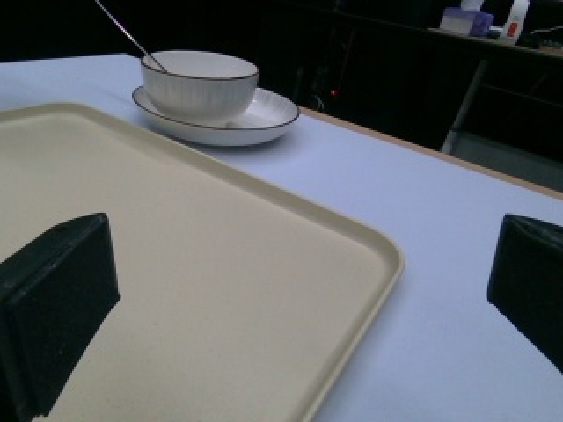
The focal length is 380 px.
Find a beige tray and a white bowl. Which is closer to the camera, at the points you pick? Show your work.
Beige tray: at (257, 276), depth ≈ 22.5 cm
White bowl: at (201, 92), depth ≈ 33.9 cm
Compare the depths: 22.5 < 33.9
Closer: beige tray
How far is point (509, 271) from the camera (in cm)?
8.1
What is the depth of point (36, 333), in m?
0.061
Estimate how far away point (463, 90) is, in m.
1.547
